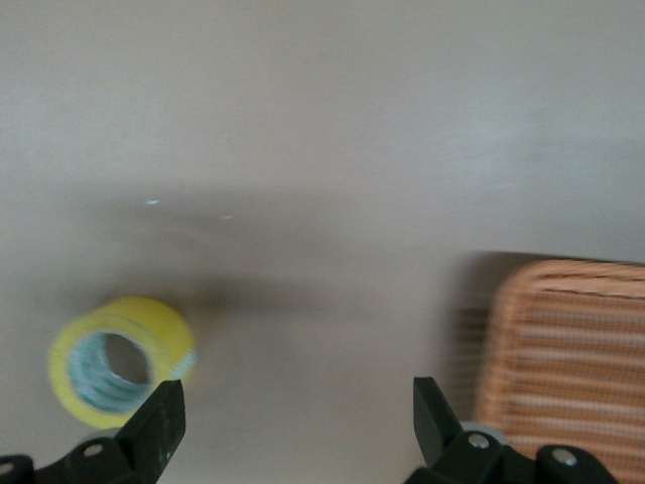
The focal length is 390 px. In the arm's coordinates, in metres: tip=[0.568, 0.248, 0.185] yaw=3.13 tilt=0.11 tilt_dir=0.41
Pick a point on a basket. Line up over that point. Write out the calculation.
Basket: at (564, 343)
Going straight down, the gripper lands at: (329, 280)
Error right in the image ≈ 0.199 m
Error up in the image ≈ -0.054 m
Image right, in the arm's axes = (cos(yaw), sin(yaw)) = (cos(3.13), sin(3.13)) = (-1.000, 0.012)
Image up, in the arm's axes = (-sin(yaw), cos(yaw)) = (-0.012, -1.000)
Move = error right × image right + error up × image up = 0.199 × (-1.000, 0.012) + (-0.054) × (-0.012, -1.000) = (-0.198, 0.056) m
Target = tip + move = (0.568, 0.248) + (-0.198, 0.056) = (0.370, 0.304) m
Distance to move = √((-0.198)² + 0.056²) = 0.206 m
Lined up to begin with (within 0.02 m)? 0.206 ≥ 0.02, so no
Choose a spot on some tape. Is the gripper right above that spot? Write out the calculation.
Tape: at (121, 358)
Going straight down, the gripper lands at: (329, 280)
Error right in the image ≈ -0.184 m
Error up in the image ≈ -0.068 m
Image right, in the arm's axes = (cos(yaw), sin(yaw)) = (cos(3.13), sin(3.13)) = (-1.000, 0.012)
Image up, in the arm's axes = (-sin(yaw), cos(yaw)) = (-0.012, -1.000)
Move = error right × image right + error up × image up = -0.184 × (-1.000, 0.012) + (-0.068) × (-0.012, -1.000) = (0.185, 0.066) m
Target = tip + move = (0.568, 0.248) + (0.185, 0.066) = (0.753, 0.314) m
Distance to move = √(0.185² + 0.066²) = 0.196 m
Lined up (within 0.02 m)? 0.196 ≥ 0.02, so no
